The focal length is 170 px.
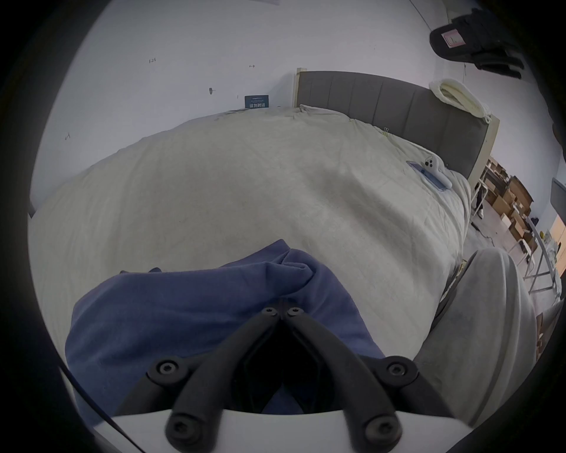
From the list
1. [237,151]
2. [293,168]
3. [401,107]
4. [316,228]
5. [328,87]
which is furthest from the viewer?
[328,87]

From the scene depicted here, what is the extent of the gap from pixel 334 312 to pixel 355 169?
1.001ft

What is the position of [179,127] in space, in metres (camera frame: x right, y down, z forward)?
(-0.526, -0.503, 0.640)

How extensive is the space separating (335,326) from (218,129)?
2.103 ft

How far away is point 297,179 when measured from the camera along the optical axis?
0.902 feet

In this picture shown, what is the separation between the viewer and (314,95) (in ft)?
2.615

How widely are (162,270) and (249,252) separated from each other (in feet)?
0.326

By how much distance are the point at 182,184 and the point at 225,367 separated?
11.14 inches

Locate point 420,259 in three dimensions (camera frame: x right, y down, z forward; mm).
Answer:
(190, 44, 177)

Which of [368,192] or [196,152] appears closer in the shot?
[368,192]

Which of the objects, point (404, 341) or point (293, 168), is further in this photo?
point (293, 168)

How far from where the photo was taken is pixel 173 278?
119 millimetres

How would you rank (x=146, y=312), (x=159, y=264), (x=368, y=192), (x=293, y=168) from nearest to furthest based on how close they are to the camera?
1. (x=146, y=312)
2. (x=159, y=264)
3. (x=368, y=192)
4. (x=293, y=168)

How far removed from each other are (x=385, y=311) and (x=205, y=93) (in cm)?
118.2

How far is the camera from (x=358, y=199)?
0.250 metres

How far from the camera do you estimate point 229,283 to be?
0.124 metres

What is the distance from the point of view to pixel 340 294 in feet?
0.420

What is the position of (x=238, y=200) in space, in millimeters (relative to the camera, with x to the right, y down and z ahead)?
(-64, -37, 228)

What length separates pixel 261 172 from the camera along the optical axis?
285 millimetres

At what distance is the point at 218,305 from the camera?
119 millimetres

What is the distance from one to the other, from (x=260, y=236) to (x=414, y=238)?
0.731 feet

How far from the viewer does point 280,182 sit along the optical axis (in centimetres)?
26.6

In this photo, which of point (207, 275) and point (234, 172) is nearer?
point (207, 275)
